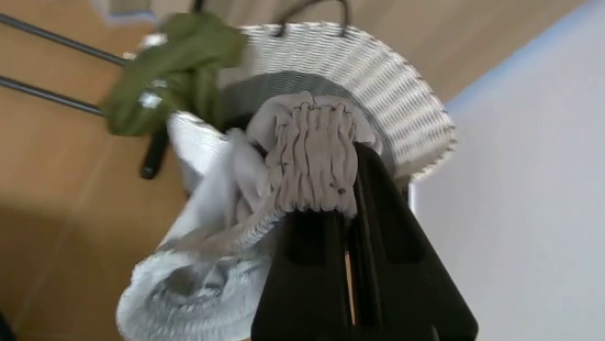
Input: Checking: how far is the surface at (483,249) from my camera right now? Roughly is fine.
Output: around 83 cm
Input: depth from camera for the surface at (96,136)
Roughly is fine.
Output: around 79 cm
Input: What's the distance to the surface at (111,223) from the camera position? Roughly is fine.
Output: around 74 cm
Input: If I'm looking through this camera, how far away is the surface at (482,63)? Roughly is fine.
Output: around 94 cm
